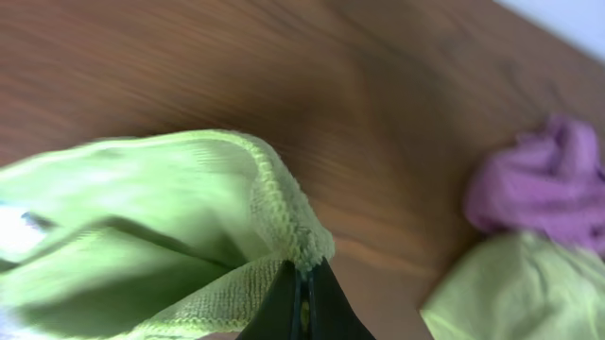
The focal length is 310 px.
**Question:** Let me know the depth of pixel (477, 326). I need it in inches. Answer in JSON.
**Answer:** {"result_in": 12.8}

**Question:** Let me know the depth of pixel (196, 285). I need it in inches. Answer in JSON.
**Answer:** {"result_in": 9.4}

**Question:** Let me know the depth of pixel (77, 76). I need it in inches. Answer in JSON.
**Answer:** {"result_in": 9.5}

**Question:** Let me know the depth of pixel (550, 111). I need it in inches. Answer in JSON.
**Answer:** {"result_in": 15.3}

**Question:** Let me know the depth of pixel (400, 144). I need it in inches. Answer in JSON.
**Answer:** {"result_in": 12.6}

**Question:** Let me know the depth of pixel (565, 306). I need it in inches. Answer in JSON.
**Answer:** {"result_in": 12.8}

